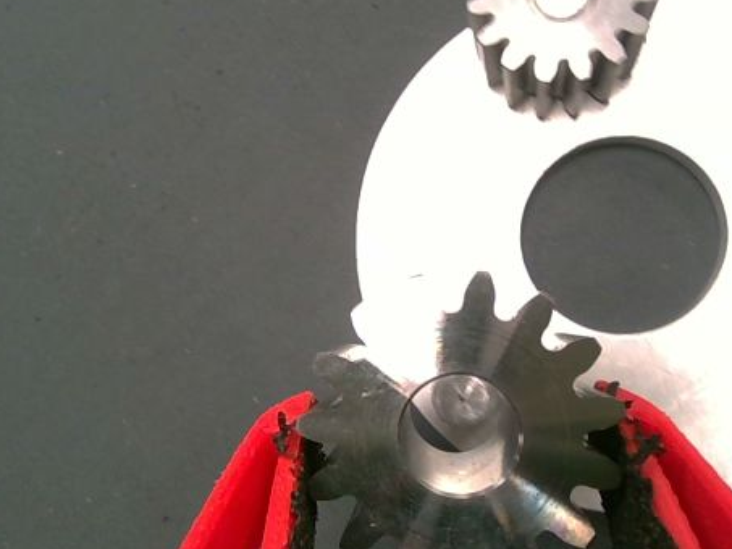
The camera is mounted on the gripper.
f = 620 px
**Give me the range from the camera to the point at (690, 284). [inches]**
6.1 in.

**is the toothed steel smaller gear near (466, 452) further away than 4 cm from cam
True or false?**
True

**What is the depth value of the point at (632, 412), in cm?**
It's 8.1 cm away.

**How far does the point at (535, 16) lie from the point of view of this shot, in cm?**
13.8 cm or so.

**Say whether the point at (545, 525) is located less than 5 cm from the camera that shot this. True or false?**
False

